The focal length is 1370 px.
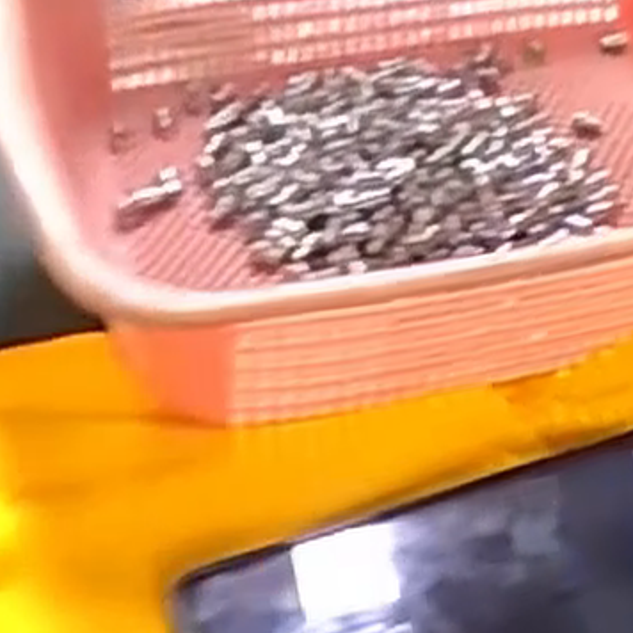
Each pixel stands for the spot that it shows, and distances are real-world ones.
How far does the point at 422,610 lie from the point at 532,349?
3.51 inches

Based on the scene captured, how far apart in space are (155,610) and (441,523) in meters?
0.076

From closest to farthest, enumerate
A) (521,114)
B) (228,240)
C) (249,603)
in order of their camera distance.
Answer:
(249,603) → (228,240) → (521,114)

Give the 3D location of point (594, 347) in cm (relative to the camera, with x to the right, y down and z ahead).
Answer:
(8.2, 0.9, 40.1)

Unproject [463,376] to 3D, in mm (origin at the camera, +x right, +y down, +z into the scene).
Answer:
(42, 17, 392)

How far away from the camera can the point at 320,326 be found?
35.9 cm

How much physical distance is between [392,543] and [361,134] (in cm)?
16.9

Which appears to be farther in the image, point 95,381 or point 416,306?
point 95,381

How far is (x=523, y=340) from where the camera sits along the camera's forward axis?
0.388 meters

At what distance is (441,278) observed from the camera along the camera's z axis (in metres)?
0.344

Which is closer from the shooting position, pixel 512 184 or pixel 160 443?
pixel 160 443

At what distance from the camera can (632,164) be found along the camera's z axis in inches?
19.31

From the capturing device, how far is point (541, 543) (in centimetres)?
35.4

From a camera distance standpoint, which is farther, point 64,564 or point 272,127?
point 272,127

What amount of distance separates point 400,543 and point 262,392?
0.059 meters

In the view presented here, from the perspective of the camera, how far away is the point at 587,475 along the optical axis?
14.31 inches

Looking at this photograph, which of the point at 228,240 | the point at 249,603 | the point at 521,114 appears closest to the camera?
the point at 249,603

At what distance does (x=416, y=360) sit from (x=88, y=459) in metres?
0.095

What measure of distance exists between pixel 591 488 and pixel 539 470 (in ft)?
0.048

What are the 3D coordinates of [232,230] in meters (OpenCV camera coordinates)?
(-0.027, -0.028, 0.449)

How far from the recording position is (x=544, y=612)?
0.343 metres

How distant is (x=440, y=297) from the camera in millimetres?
356

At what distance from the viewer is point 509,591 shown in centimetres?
34.7
